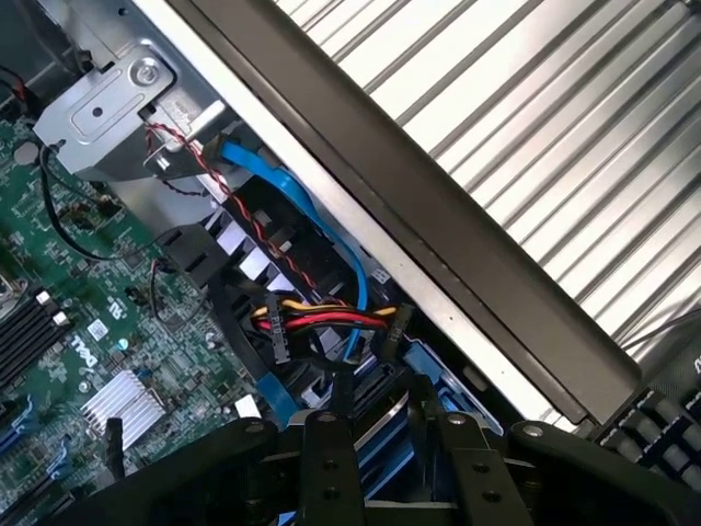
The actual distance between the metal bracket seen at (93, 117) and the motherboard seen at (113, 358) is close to 17.3 centimeters.
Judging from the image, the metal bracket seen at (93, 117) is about 8.0 centimeters long.
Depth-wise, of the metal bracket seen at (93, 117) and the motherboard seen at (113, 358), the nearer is the metal bracket.
